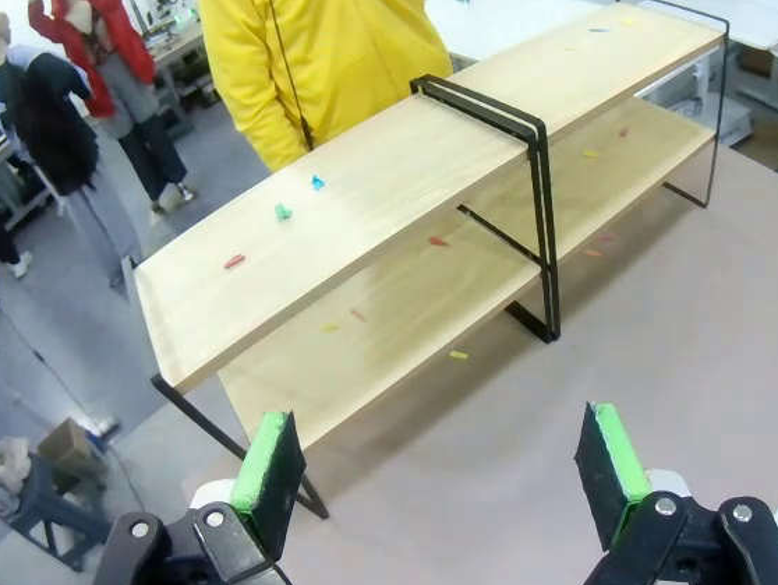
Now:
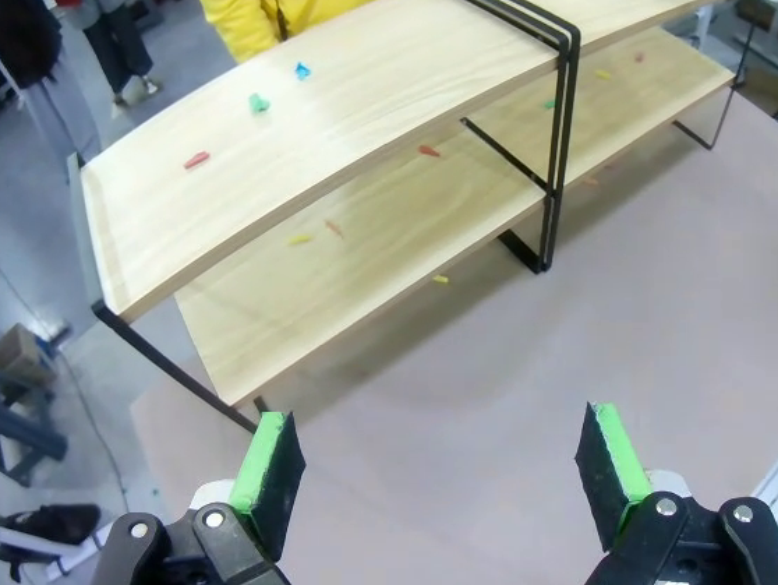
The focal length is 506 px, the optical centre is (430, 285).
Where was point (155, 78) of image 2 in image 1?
[190, 186]
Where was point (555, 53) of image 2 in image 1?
[526, 146]
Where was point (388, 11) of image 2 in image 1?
[386, 123]
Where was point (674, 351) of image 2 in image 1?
[681, 399]
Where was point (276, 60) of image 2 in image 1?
[296, 173]
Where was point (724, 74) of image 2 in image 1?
[704, 134]
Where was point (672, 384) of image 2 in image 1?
[682, 430]
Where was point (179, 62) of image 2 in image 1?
[212, 169]
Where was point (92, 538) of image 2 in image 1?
out of view
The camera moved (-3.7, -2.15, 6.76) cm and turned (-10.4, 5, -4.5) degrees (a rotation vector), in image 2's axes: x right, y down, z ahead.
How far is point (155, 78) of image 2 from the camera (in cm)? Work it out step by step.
Match in image 1: (190, 186)
Lens distortion: too large to triangulate
Depth by eye ≈ 245.1 cm
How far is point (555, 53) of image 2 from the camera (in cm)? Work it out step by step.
Match in image 1: (526, 146)
Lens distortion: too large to triangulate
Depth by eye ≈ 38.1 cm
